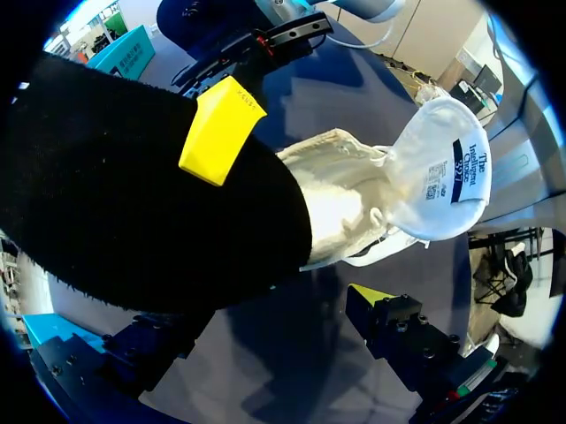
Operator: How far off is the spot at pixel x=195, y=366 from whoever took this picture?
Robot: Estimated at 0.162 m.
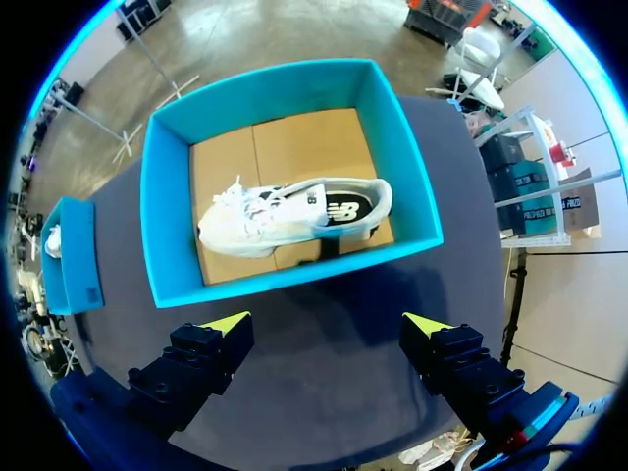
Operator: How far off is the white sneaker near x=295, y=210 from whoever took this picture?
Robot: Estimated at 0.243 m.
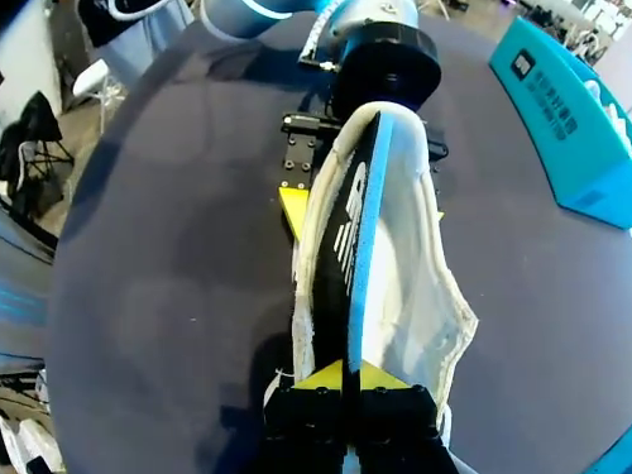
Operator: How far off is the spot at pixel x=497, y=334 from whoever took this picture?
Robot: Estimated at 0.189 m.
